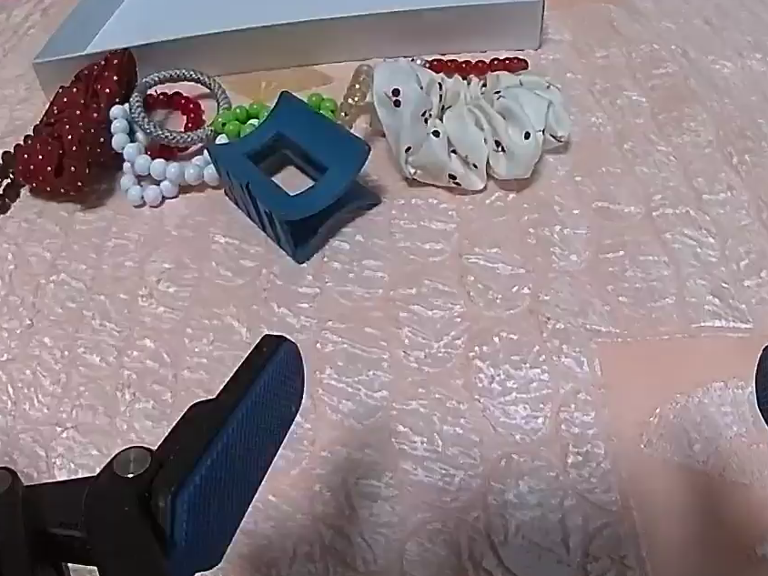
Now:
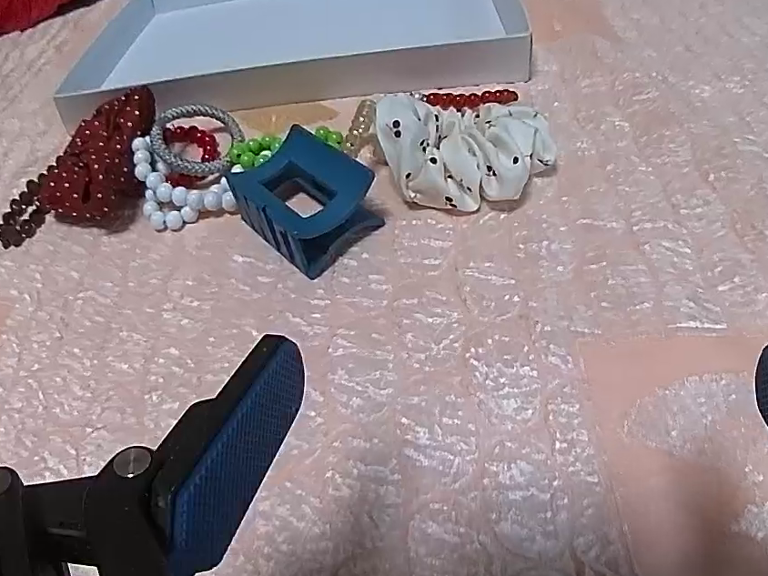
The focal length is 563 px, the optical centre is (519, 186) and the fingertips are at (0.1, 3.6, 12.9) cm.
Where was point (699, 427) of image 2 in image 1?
[723, 439]
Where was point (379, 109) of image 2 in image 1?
[378, 76]
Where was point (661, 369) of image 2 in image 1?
[684, 374]
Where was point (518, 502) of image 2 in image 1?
[526, 523]
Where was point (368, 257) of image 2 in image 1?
[363, 239]
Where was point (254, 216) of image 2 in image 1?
[238, 193]
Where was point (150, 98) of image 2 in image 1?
[131, 62]
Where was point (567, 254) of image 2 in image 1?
[581, 241]
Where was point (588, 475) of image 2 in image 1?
[603, 493]
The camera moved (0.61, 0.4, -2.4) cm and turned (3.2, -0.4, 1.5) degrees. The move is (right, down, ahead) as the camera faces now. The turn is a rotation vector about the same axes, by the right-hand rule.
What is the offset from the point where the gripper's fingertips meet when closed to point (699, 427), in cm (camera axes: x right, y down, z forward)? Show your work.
Match in image 1: (723, 439)
Lens distortion: too large to triangulate
Depth ≈ 18.4 cm
Right of the camera ≈ 6.5 cm
Down from the camera ≈ 8.8 cm
From the fingertips = (right, down, depth) - fingertips = (6.5, 8.8, 18.4) - (0.1, 3.6, 12.9) = (6.4, 5.2, 5.5) cm
Would closing now pinch that exact spot? no
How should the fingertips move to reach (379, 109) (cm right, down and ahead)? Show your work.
Match in image 1: (378, 76)
Lens distortion: small
Without the rotation = (378, 76) rotated by (-3.2, 0.4, -1.5) degrees = (381, 112)
Parallax in y = 112 - 109 = 3 px, too small to triangulate
Depth ≈ 25.5 cm
Right of the camera ≈ -6.5 cm
Down from the camera ≈ -3.6 cm
From the fingertips = (right, down, depth) - fingertips = (-6.5, -3.6, 25.5) - (0.1, 3.6, 12.9) = (-6.6, -7.2, 12.6) cm
Would closing now pinch that exact spot? no
